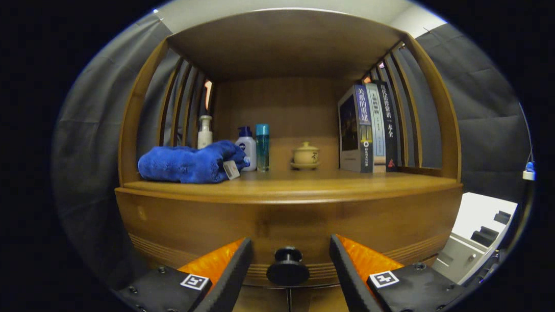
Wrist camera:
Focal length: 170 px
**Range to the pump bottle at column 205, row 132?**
18 in

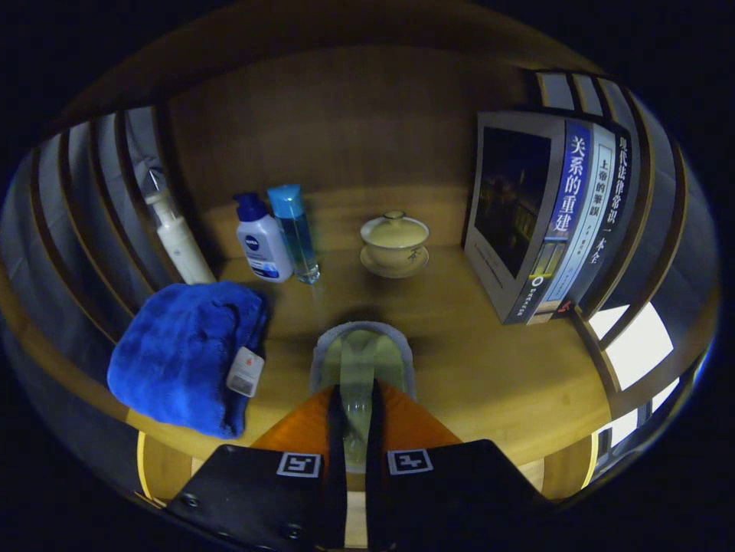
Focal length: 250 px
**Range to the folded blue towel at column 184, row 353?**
6 in

